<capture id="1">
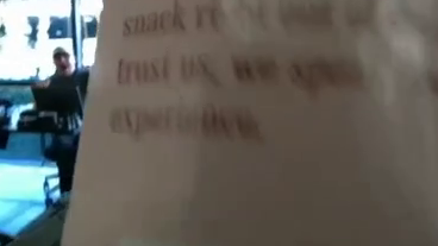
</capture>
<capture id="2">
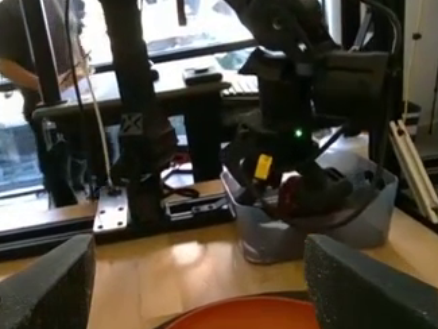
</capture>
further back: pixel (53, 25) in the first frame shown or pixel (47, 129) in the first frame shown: pixel (53, 25) in the first frame shown
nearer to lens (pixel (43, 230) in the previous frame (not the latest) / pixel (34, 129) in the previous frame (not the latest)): pixel (43, 230) in the previous frame (not the latest)
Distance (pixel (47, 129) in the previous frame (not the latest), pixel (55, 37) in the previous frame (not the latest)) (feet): 5.6
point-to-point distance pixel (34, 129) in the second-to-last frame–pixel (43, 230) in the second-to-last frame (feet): 5.0
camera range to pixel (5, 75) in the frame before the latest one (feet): 11.2
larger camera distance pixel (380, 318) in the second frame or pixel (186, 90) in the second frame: pixel (186, 90) in the second frame
